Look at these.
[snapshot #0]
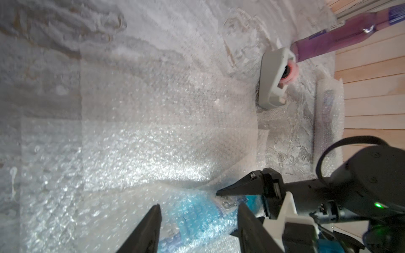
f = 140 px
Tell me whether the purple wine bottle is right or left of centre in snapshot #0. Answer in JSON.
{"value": "right"}
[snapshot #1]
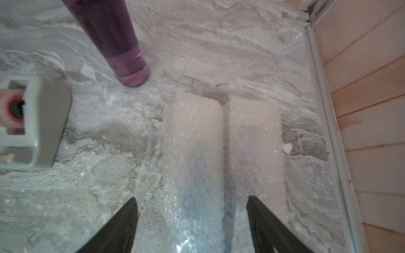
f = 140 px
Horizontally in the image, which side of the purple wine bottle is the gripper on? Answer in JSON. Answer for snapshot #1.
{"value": "right"}
